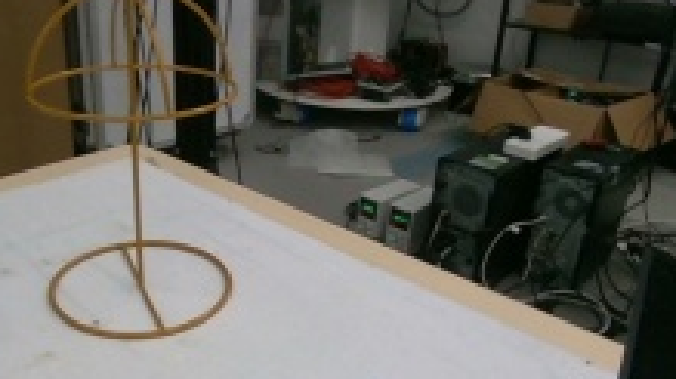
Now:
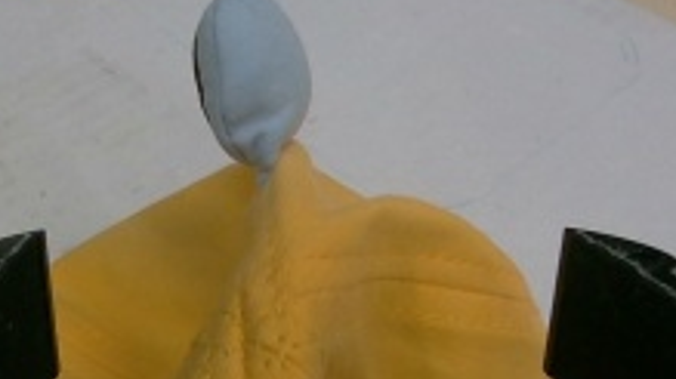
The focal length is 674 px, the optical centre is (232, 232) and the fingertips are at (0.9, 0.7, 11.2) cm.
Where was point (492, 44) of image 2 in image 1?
[462, 375]
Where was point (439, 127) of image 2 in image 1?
out of view
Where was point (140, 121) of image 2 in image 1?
out of view
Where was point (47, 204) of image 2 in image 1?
out of view
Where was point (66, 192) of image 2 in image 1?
out of view
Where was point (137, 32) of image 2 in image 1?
[218, 375]
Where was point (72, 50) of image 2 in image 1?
out of view
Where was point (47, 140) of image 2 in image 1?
out of view
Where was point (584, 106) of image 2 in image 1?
out of view
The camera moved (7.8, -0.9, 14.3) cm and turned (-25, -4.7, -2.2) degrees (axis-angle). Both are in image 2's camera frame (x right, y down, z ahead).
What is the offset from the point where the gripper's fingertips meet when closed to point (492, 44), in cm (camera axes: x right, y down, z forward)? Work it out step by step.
Same point in image 1: (462, 375)
Lens distortion: too large to triangulate
Depth by eye ≈ 32.9 cm
Right of the camera ≈ 12.8 cm
Down from the camera ≈ -9.3 cm
From the fingertips = (right, down, depth) - fingertips = (12.8, -9.3, 32.9) - (0.9, 0.7, 11.2) = (11.9, -10.0, 21.7) cm
Would closing now pinch that exact spot? no
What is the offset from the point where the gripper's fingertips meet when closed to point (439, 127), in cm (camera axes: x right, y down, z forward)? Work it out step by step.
Same point in image 1: out of view, so can't triangulate
Depth by eye ≈ 29.2 cm
Right of the camera = (x - centre x) × depth / focal length = (439 - 232) × 29.2 / 674 = 9.0 cm
Down from the camera = (y - centre y) × depth / focal length = (127 - 232) × 29.2 / 674 = -4.5 cm
From the fingertips = (right, down, depth) - fingertips = (9.0, -4.5, 29.2) - (0.9, 0.7, 11.2) = (8.1, -5.2, 18.0) cm
Would closing now pinch that exact spot? no
